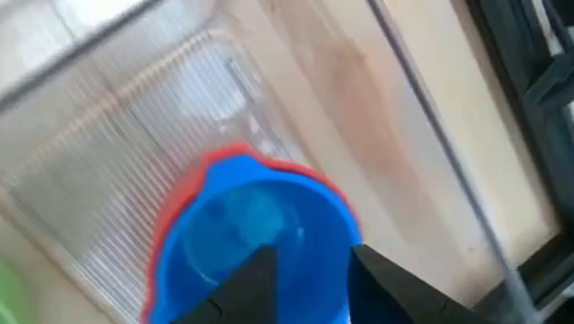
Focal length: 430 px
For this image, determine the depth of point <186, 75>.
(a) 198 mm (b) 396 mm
(a) 198 mm
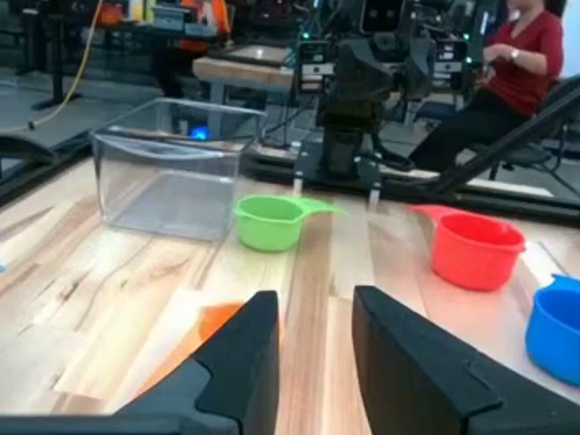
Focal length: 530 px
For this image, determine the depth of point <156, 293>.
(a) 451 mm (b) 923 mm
(a) 451 mm
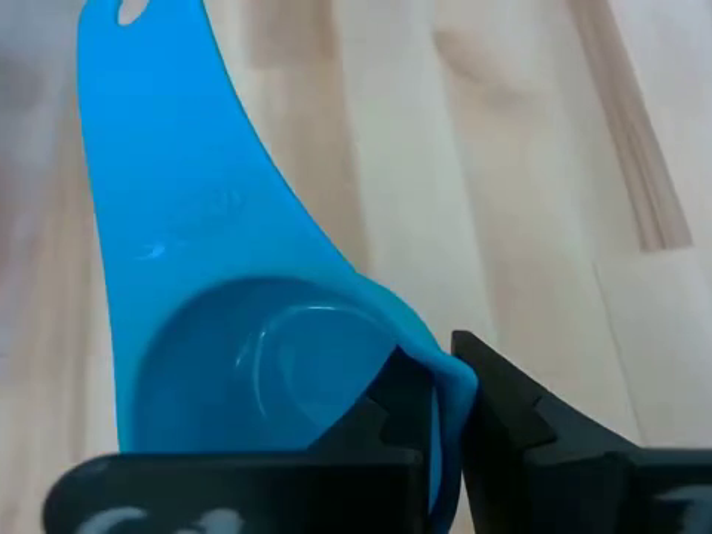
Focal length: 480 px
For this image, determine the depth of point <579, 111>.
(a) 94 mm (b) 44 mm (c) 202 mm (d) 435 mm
(c) 202 mm
